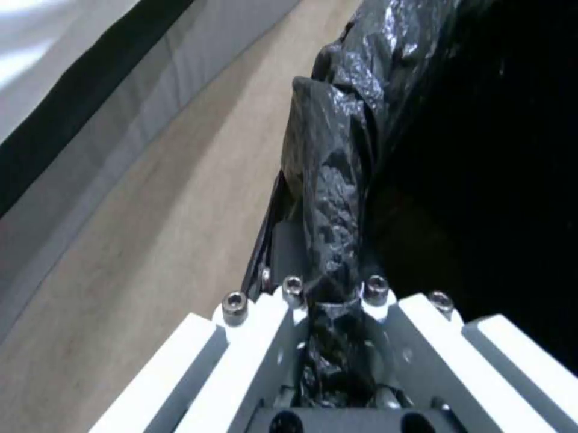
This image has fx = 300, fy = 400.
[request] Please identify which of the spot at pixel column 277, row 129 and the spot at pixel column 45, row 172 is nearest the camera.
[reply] spot at pixel column 45, row 172
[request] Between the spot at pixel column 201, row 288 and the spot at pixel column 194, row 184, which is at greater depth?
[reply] spot at pixel column 194, row 184
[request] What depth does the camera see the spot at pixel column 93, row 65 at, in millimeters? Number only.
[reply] 363
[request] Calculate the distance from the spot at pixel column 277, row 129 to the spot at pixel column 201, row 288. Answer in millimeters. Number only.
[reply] 316
